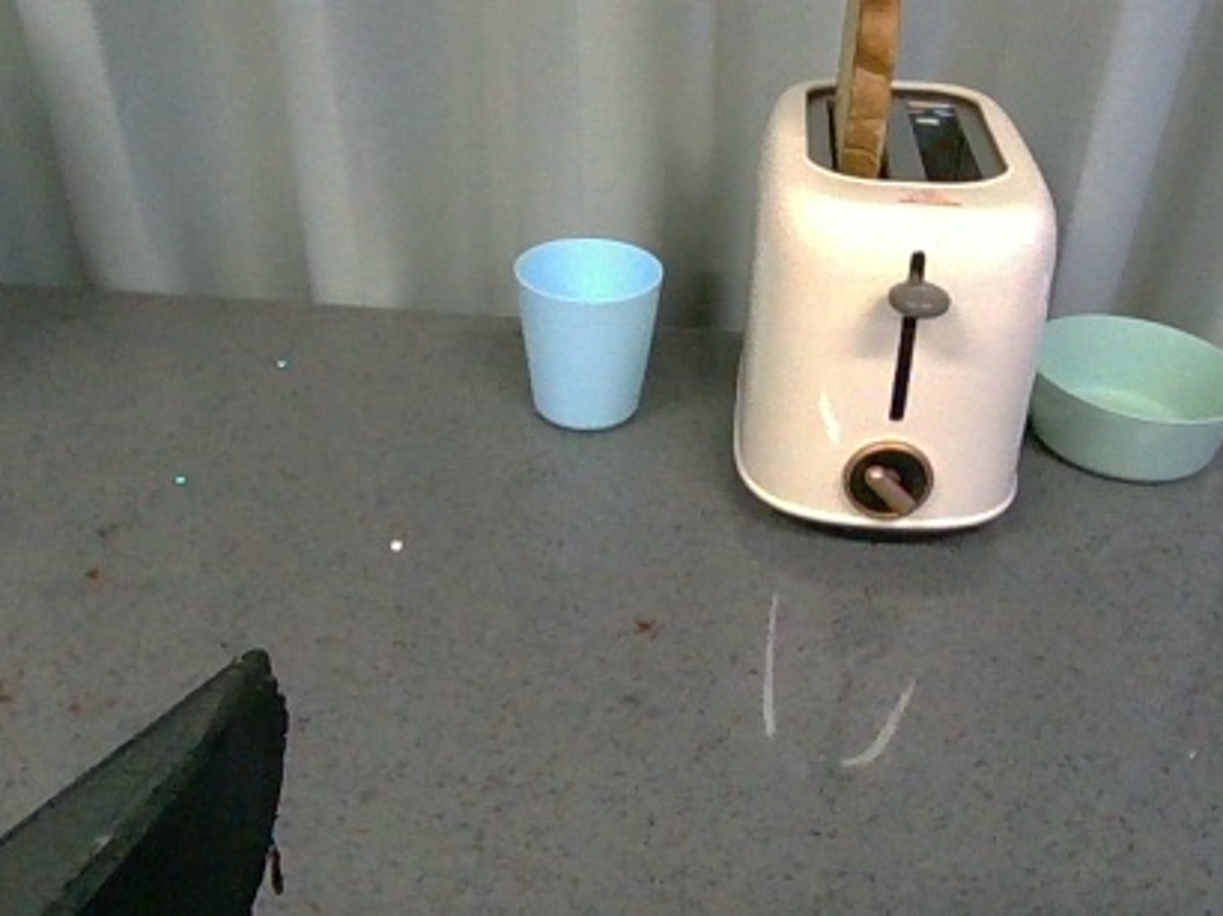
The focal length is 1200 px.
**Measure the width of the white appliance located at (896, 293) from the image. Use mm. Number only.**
123

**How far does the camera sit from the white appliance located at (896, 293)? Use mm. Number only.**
470

